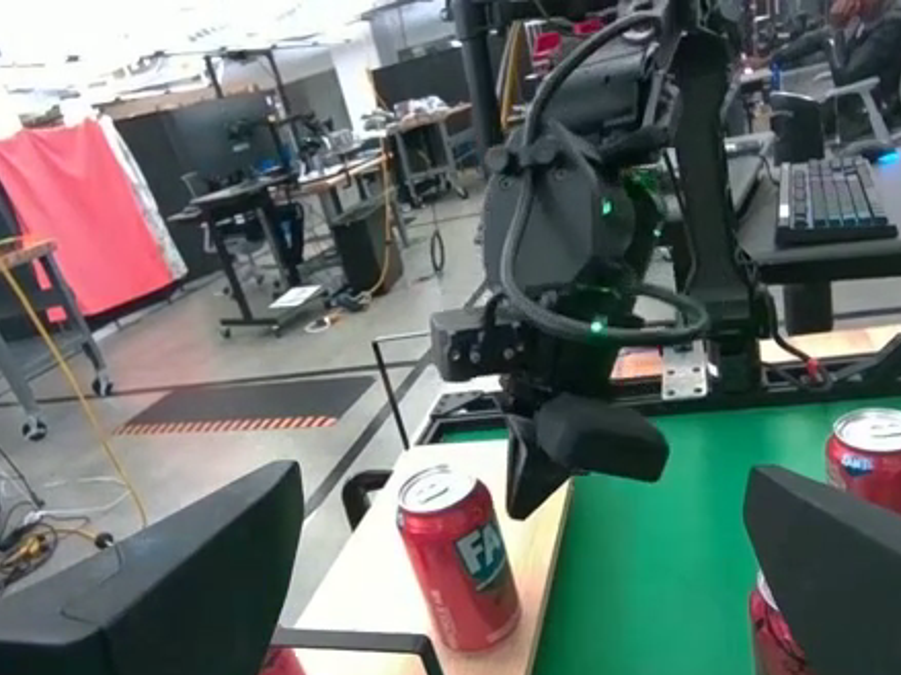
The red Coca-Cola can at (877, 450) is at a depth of 44cm.
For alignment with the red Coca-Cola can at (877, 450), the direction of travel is right.
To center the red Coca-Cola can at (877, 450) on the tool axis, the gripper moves 26cm to the right and 14cm down.
